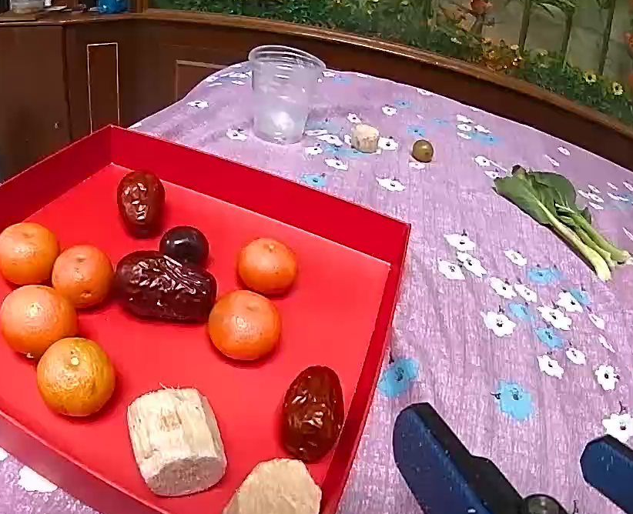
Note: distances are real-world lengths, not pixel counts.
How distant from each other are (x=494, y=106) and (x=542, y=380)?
1255 mm

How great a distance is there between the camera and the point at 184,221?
308 millimetres

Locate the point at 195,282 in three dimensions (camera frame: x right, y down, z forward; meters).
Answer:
(-0.059, 0.013, 0.226)

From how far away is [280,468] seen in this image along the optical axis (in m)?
0.158

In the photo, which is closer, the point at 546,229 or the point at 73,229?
the point at 73,229

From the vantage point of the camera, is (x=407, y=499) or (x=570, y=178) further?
(x=570, y=178)

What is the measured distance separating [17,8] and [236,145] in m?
1.410

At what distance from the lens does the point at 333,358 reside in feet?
0.803

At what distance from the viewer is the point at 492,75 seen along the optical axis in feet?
4.206

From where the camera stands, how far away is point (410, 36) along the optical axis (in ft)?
4.375

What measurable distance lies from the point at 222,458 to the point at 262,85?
0.377 meters

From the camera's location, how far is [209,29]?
51.71 inches

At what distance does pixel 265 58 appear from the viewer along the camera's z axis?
17.46 inches

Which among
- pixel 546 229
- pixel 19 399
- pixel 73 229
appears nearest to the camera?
pixel 19 399

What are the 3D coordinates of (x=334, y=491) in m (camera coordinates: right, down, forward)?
(0.010, 0.082, 0.154)

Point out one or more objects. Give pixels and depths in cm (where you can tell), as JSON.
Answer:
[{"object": "clear plastic cup", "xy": [283, 95]}, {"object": "dark plum", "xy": [185, 245], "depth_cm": 25.9}, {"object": "red tray", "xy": [382, 241], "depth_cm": 32.3}, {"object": "green fruit", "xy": [422, 150], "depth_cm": 50.1}]

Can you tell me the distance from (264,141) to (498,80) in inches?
42.85

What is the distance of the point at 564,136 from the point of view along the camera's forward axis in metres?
1.338
